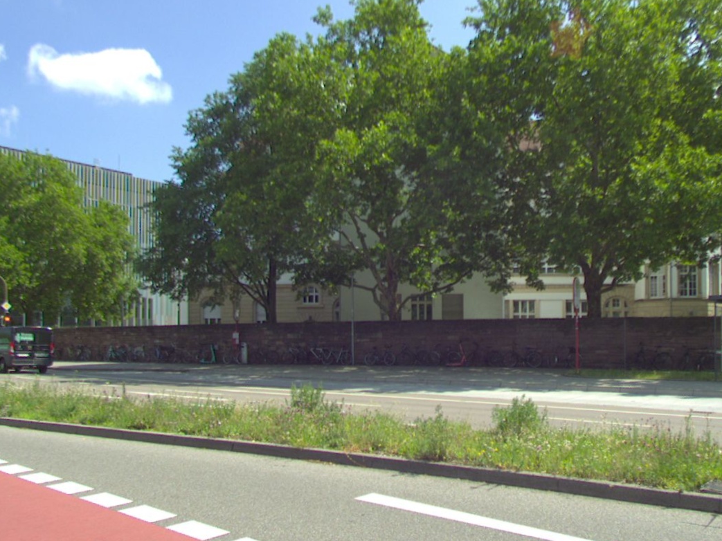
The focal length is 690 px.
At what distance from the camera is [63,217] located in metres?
50.7

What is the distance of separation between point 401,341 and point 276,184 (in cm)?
949

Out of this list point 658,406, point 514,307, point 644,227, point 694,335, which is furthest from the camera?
point 514,307

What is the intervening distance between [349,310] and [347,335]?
9449 mm

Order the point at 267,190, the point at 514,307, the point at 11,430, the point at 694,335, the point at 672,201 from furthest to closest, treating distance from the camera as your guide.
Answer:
1. the point at 514,307
2. the point at 267,190
3. the point at 694,335
4. the point at 672,201
5. the point at 11,430

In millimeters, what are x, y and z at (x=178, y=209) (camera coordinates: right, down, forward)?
(-9183, -2913, 35272)

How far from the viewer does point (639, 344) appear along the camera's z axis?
95.7 ft

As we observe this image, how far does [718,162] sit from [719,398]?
335 inches

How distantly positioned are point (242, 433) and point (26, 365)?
2810cm

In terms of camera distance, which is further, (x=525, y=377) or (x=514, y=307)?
(x=514, y=307)

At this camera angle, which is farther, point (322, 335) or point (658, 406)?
point (322, 335)

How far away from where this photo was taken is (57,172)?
54.7 metres

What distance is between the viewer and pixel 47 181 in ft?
179

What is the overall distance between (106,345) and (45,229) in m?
10.5

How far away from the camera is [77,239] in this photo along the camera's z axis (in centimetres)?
5281

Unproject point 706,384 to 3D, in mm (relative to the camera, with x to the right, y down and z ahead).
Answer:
(10033, 3244, 19673)

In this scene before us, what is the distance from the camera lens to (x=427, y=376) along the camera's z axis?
26900 millimetres

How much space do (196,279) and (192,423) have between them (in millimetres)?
28744

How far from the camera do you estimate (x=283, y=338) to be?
123 feet

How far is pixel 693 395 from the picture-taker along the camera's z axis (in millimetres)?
18056

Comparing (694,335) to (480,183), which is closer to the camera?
(480,183)

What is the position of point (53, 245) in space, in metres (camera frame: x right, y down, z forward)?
(-22.29, -1.73, 50.89)

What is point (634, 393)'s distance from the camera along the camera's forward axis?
62.7 ft
